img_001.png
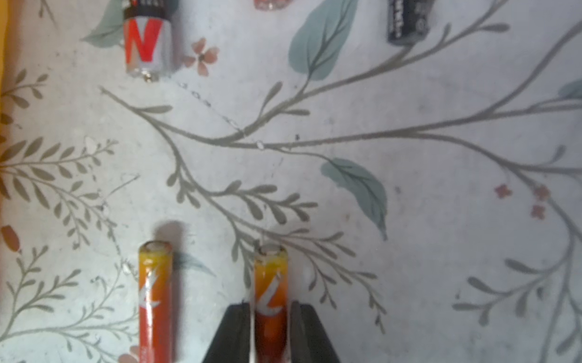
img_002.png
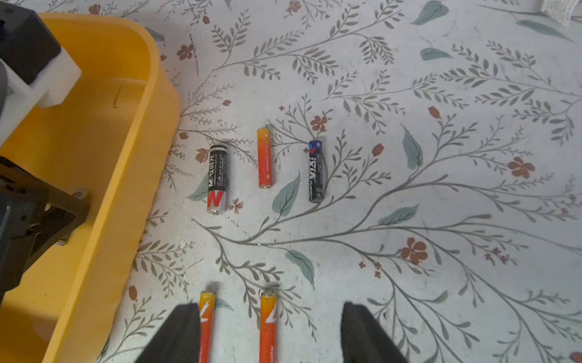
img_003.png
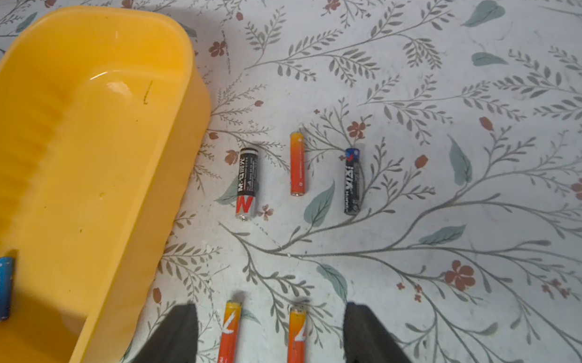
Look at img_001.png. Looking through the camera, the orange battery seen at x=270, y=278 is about 3.7 in away.
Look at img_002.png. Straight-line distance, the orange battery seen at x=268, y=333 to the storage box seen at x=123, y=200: 4.7 in.
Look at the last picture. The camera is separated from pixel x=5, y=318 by 9.1 in.
